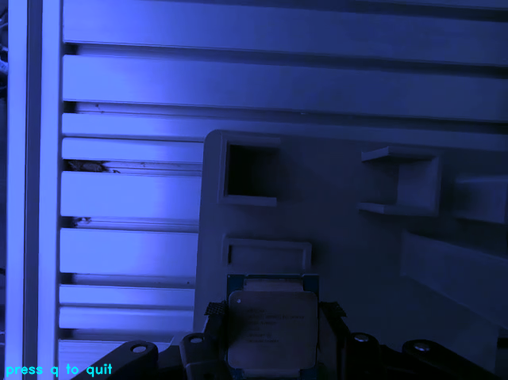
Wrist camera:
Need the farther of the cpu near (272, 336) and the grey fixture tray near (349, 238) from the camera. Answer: The grey fixture tray.
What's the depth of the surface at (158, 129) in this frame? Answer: Around 215 millimetres.
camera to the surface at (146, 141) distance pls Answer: Around 215 millimetres.
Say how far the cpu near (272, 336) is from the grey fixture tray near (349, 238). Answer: Around 98 millimetres.
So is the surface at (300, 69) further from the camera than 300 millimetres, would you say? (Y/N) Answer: N.
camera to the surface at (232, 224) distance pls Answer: Around 211 millimetres.
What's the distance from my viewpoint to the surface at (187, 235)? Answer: Around 217 millimetres.
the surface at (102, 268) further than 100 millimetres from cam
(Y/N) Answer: Y.
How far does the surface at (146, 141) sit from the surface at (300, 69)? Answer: Around 117 millimetres.
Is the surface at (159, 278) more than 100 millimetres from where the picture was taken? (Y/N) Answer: Y.
